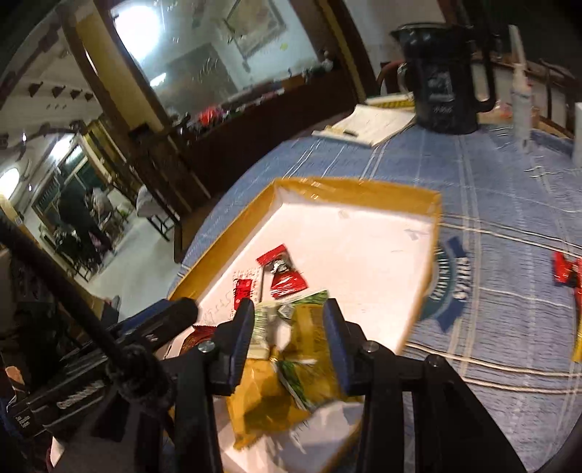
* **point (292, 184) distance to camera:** 0.301 m.
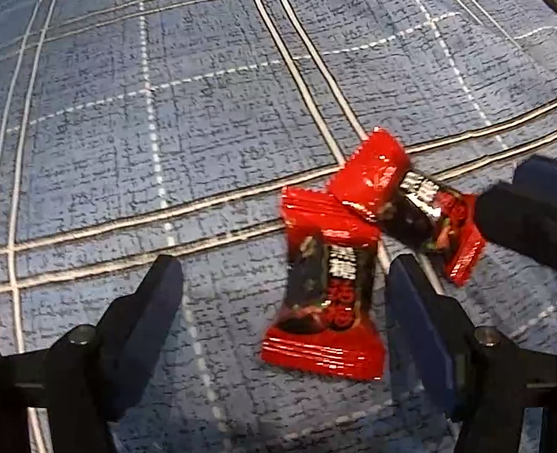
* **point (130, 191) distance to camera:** 0.138 m.
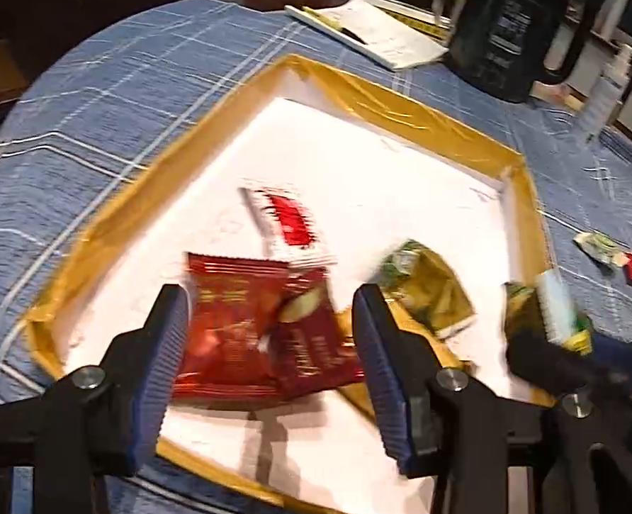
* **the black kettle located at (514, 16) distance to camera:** 0.483 m.
